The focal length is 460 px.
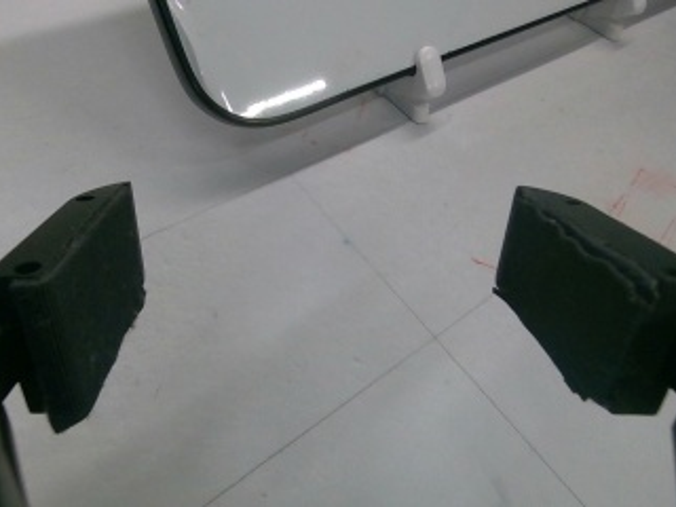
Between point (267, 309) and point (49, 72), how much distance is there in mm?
170

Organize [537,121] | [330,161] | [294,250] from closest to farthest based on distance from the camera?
[294,250], [330,161], [537,121]

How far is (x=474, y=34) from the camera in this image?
23.0 centimetres

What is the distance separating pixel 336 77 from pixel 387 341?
11.0 cm

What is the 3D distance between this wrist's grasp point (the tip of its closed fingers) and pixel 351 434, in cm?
7.1

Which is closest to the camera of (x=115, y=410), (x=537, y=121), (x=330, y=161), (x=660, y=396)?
(x=660, y=396)

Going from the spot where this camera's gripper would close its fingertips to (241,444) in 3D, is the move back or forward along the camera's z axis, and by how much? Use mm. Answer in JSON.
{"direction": "forward", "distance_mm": 28}

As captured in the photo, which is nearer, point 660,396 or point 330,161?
point 660,396

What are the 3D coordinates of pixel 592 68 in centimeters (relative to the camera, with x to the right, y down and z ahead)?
(15.1, -11.1, 28.9)

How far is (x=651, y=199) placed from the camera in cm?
23.0

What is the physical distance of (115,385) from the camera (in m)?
0.137

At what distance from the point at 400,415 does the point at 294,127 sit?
13.7 cm

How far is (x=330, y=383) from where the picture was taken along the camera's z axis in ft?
0.496

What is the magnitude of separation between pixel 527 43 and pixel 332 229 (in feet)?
0.653

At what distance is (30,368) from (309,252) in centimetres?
12.1

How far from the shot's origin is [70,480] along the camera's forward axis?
12.1cm

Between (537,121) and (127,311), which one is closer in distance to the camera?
(127,311)

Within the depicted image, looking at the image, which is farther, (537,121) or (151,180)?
(537,121)

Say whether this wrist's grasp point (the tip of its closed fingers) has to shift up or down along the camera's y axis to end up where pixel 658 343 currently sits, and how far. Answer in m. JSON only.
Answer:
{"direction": "down", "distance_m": 0.018}

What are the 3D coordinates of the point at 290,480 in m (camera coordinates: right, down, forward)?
(-0.014, 0.066, 0.132)

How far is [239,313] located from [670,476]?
0.148 metres

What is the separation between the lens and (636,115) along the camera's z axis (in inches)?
10.57

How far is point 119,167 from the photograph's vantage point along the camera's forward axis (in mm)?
188

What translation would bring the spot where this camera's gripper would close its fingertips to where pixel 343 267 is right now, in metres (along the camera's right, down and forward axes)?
(0.007, 0.010, 0.071)

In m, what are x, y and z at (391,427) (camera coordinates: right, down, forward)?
(0.017, 0.055, 0.147)

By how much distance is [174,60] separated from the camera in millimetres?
158

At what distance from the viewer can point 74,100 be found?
0.679 ft
